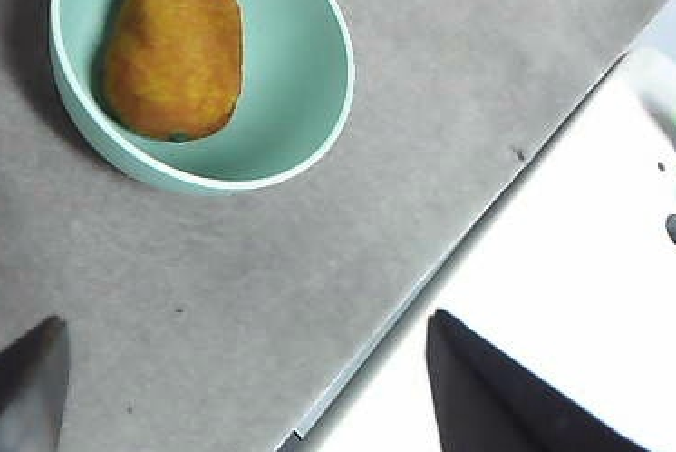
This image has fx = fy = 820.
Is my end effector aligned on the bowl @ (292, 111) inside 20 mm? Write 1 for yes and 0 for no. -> 0
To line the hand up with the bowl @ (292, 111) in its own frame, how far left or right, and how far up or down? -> right by 16 mm; down by 38 mm
